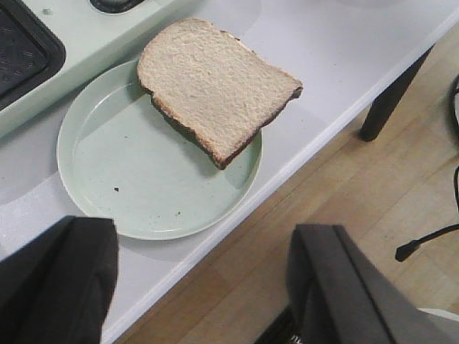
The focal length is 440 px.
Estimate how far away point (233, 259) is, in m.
1.159
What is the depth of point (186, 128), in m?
0.397
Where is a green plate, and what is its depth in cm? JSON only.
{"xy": [129, 170], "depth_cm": 40.5}
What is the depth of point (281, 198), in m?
1.239
